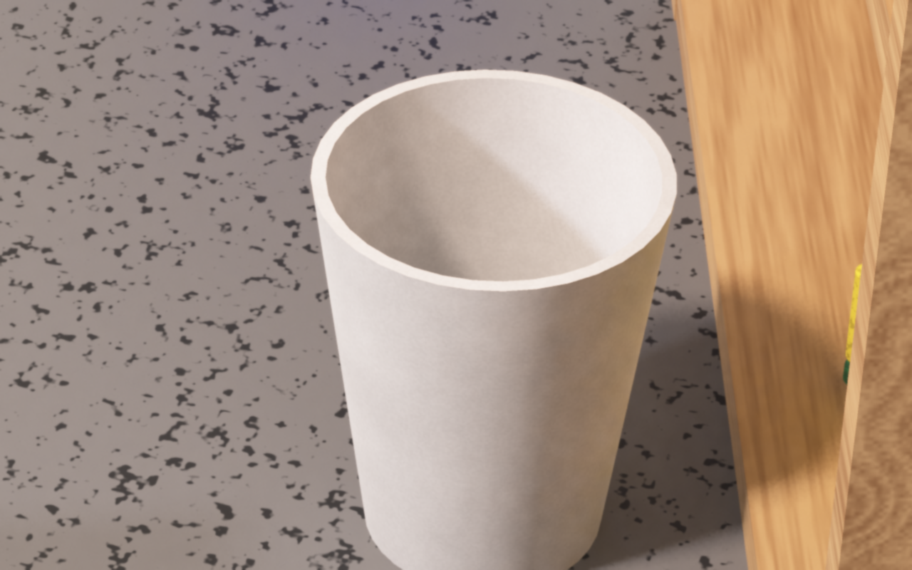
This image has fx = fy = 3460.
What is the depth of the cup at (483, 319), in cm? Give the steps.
Real size ≈ 6.6 cm
Endpoints: (333, 319), (647, 319)
Apparent size = 647 - 333 = 314 px
Distance from the camera = focal length * real size / apparent size = 3460 * 6.6 / 314 = 72.7 cm
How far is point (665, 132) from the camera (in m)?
0.891
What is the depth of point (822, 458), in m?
0.775
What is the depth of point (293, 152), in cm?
88.1
